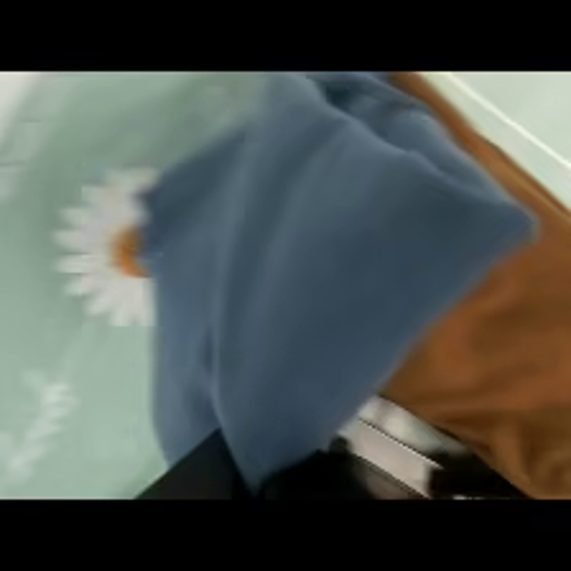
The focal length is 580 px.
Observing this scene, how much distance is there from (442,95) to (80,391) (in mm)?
363

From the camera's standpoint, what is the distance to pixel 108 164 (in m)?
0.442

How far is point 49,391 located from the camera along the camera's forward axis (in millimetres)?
496

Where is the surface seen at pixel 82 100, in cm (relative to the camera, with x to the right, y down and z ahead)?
(-12.2, -16.0, 43.2)

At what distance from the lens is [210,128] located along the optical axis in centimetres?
42.9

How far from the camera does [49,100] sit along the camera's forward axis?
1.424ft

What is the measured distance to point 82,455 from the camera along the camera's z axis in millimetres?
510

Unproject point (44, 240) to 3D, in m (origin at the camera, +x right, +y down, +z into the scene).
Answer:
(-0.161, -0.061, 0.463)

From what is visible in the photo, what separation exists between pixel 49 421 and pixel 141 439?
81 millimetres

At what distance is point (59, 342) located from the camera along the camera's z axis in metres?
0.484

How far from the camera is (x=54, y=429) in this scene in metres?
0.505

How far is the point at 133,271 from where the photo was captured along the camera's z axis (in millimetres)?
462

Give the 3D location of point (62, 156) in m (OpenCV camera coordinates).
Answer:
(-0.141, -0.122, 0.444)

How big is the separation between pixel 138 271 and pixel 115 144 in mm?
97

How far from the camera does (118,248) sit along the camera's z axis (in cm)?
45.9

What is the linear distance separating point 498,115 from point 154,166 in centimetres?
25.0

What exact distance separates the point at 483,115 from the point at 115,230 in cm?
28.2

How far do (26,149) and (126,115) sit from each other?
82 millimetres
